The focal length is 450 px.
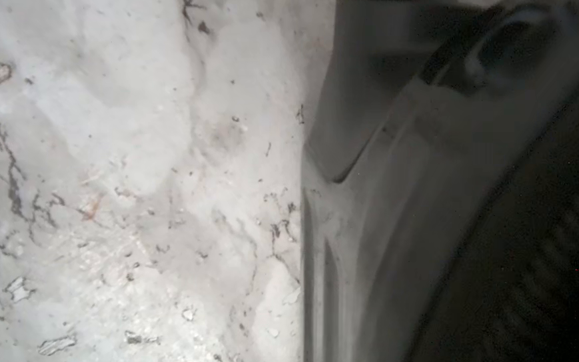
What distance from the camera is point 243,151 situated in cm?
15.5

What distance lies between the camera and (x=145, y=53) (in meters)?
0.138

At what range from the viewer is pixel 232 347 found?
0.181 meters

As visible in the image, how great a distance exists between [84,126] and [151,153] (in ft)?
0.066

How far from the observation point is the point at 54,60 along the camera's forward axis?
0.443 ft

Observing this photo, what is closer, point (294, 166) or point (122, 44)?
point (122, 44)

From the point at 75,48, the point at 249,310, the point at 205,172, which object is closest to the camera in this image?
the point at 75,48

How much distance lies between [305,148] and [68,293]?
0.089 meters

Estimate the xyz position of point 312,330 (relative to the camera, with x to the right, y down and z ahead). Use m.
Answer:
(0.011, 0.055, 0.185)

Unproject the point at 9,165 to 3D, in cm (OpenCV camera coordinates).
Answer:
(-8.0, -0.5, 14.3)

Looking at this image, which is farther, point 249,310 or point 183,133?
point 249,310

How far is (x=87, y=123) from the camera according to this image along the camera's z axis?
0.469 ft

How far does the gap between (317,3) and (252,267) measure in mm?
91

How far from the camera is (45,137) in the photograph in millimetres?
142

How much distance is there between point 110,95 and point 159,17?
2.6 centimetres

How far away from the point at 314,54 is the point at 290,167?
3.8 cm

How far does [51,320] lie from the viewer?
16.3 centimetres

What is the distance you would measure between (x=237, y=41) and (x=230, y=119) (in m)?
0.024

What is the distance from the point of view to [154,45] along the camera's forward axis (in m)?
0.138

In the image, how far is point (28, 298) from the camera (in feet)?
0.522

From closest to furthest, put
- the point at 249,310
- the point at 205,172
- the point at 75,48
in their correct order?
the point at 75,48 → the point at 205,172 → the point at 249,310

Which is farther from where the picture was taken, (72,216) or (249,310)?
(249,310)

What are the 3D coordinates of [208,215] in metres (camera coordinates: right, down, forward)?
(-0.026, 0.011, 0.161)
